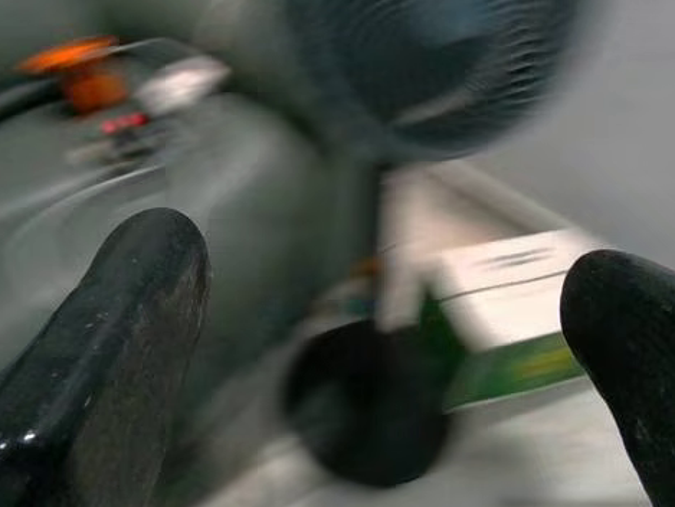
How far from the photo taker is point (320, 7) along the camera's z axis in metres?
0.430

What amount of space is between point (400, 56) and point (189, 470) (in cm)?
69.5

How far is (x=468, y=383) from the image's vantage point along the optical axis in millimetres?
900

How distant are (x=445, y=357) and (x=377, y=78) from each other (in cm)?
56.6

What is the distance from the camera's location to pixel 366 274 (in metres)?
0.792

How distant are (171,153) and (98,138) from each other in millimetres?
117

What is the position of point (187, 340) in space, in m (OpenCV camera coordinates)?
(-0.024, 0.014, 0.094)

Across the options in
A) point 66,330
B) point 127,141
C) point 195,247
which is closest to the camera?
point 66,330

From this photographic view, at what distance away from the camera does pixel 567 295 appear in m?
0.102

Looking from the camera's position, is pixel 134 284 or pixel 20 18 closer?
pixel 134 284

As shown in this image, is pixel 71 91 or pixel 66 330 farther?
pixel 71 91

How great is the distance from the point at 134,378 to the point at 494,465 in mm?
915

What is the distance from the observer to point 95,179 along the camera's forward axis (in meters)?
0.760

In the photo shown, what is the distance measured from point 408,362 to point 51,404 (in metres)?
0.957

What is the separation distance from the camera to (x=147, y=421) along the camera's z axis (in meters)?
0.075

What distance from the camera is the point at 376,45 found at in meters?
0.457

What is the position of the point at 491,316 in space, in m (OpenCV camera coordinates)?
(0.226, 0.091, 0.858)

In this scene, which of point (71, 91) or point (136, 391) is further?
point (71, 91)

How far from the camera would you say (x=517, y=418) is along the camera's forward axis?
0.940m

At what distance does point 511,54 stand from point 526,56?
0.012 metres

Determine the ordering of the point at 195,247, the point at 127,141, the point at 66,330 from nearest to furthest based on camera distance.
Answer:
the point at 66,330, the point at 195,247, the point at 127,141

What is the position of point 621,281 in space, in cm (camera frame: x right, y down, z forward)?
(4.3, 0.4, 8.7)

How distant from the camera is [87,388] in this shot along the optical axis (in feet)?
0.198
